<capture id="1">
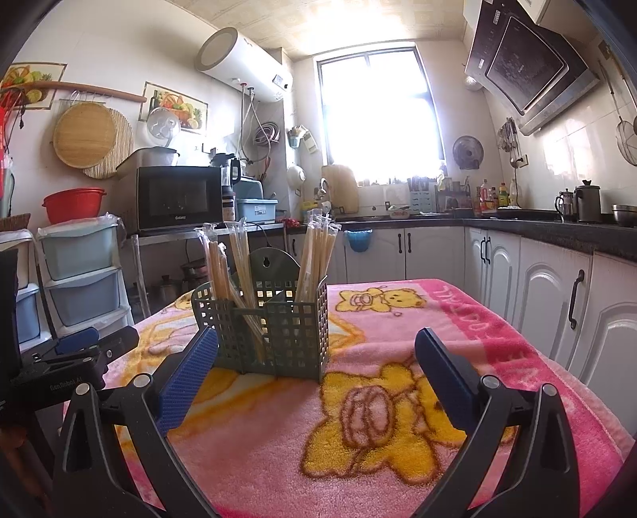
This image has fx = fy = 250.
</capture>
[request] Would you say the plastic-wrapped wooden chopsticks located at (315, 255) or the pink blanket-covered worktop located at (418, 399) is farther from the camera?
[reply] the plastic-wrapped wooden chopsticks
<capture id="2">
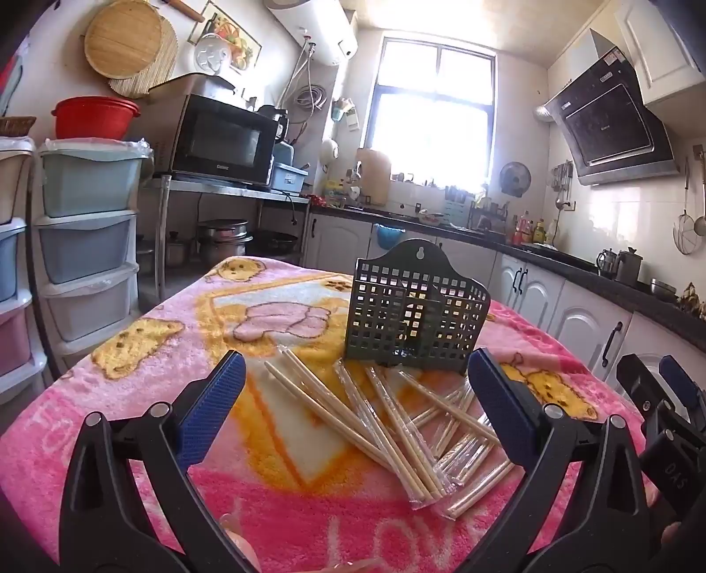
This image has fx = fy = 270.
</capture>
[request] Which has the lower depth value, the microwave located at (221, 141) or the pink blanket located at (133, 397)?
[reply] the pink blanket
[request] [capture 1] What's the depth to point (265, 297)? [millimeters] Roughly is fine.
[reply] approximately 351 millimetres
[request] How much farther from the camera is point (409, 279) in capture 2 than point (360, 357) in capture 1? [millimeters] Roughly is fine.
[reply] 63 millimetres
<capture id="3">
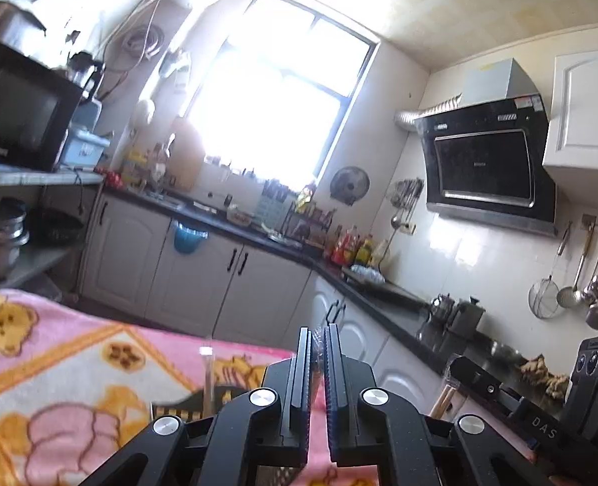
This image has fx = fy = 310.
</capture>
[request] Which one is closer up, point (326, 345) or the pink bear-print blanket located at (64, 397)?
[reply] point (326, 345)
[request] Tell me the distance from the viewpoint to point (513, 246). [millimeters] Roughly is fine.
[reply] approximately 1181 millimetres
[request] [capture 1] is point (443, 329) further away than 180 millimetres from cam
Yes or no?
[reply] yes
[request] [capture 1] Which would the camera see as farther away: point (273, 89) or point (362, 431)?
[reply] point (273, 89)
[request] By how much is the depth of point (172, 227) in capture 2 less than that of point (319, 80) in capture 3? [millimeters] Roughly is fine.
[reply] 1221 millimetres
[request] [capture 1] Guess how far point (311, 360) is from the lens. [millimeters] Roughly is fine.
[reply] approximately 278 millimetres
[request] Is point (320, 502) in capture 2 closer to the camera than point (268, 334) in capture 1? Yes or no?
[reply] yes
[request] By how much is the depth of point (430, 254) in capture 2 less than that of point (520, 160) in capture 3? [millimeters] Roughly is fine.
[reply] 660 millimetres
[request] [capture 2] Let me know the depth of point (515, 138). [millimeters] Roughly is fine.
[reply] approximately 1822 millimetres
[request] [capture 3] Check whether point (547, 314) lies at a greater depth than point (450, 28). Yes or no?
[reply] no
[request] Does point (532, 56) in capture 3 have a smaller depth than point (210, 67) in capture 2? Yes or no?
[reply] no
